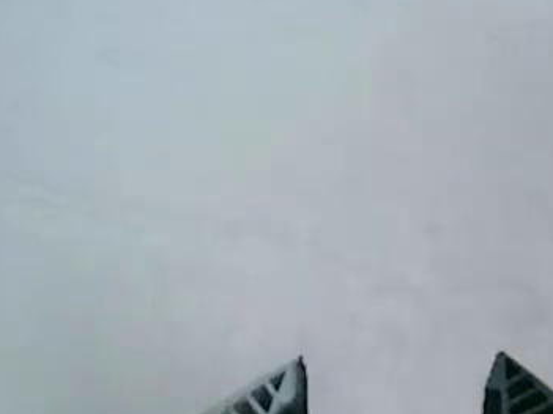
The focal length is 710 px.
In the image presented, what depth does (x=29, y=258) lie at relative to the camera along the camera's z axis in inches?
9.65

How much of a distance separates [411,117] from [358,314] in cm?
7.6

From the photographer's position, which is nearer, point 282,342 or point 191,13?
point 282,342

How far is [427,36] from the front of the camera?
0.870 feet

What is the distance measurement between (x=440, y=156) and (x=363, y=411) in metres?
0.090

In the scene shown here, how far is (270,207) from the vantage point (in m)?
0.239

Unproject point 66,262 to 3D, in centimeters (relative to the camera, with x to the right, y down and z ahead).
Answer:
(-6.9, 1.8, 24.2)

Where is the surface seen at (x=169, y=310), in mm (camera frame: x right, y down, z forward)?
(-33, 32, 225)

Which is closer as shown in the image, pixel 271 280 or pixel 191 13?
pixel 271 280

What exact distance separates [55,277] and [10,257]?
1.9cm

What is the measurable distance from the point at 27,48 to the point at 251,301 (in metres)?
0.151

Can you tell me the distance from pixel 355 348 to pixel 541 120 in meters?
0.101

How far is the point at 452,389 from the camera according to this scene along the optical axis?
0.196 m

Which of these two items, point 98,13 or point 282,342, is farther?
point 98,13

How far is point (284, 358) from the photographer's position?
8.28 inches

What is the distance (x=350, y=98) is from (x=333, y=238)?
57mm

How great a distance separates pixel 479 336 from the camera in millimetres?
203

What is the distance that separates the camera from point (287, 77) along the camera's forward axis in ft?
0.875

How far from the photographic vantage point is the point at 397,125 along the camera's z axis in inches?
9.73

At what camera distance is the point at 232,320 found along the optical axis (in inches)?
8.65

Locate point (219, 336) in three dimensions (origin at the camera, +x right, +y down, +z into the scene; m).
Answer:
(-0.017, 0.039, 0.218)
